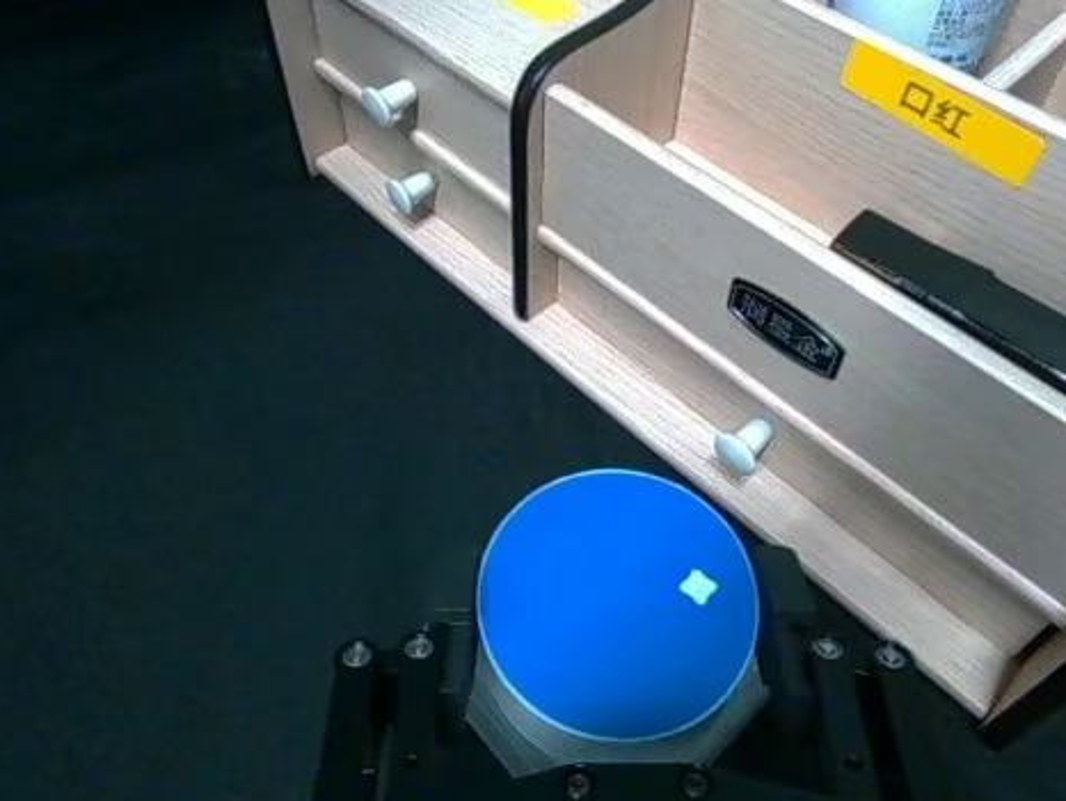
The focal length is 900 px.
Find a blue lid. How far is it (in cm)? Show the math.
Pixel: (618, 596)
Opposite edges: (617, 470), (617, 740)
Size in pixels = 740 − 470 = 270 px
True size ≈ 4.5 cm
Depth = focal length × true size ÷ size in pixels = 900 × 4.5 ÷ 270 = 15.0 cm
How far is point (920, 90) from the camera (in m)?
0.21
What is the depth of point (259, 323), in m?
0.28
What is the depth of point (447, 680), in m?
0.14
